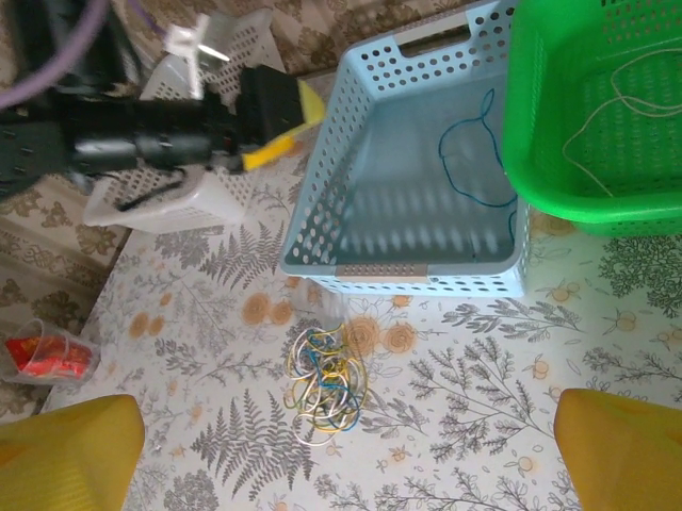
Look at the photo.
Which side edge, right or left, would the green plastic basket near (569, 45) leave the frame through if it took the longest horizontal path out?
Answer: Left
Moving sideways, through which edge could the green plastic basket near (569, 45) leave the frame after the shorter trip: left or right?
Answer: Right
